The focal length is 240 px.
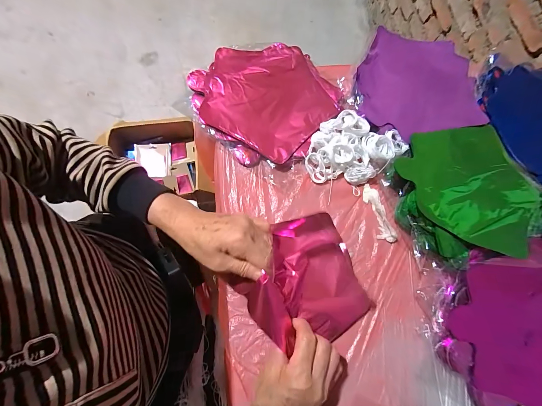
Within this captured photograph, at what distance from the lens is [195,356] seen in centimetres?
43.5

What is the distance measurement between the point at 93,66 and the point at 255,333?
1.520m

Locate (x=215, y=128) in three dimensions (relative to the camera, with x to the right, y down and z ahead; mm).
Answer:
(-94, -126, 410)

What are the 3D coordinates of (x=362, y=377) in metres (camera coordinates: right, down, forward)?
(0.132, 0.253, 0.351)

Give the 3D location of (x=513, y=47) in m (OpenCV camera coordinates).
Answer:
(0.770, -0.494, 0.769)

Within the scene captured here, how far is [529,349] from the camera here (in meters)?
0.348

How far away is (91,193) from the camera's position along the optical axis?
317mm

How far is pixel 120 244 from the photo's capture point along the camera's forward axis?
1.255ft

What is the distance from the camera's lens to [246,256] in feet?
0.943

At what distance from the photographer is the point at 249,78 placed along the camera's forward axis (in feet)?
1.466

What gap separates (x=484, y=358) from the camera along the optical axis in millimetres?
331

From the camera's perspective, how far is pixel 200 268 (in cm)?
53.0

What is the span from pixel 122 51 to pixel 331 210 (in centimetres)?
149.7

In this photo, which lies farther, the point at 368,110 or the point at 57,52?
the point at 57,52

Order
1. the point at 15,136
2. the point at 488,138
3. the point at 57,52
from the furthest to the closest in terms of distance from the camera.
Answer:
the point at 57,52
the point at 488,138
the point at 15,136

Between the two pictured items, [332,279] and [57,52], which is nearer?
[332,279]

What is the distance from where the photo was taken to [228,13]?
4.551ft

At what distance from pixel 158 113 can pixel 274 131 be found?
3.323ft

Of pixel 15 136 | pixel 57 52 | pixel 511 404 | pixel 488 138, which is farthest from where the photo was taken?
pixel 57 52

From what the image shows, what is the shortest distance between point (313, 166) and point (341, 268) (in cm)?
17.7

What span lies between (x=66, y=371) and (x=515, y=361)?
1.733 feet

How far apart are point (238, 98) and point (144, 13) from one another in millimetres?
1464

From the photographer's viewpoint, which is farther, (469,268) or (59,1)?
(59,1)
